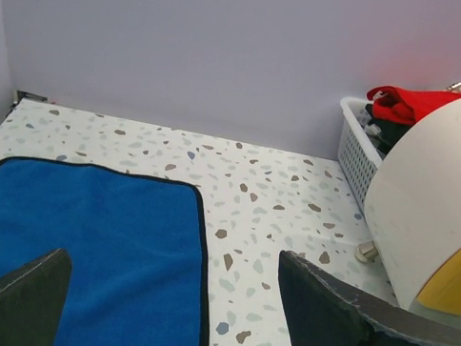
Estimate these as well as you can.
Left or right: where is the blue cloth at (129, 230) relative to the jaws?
left
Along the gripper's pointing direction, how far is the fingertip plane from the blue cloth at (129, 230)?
about 0.189 m
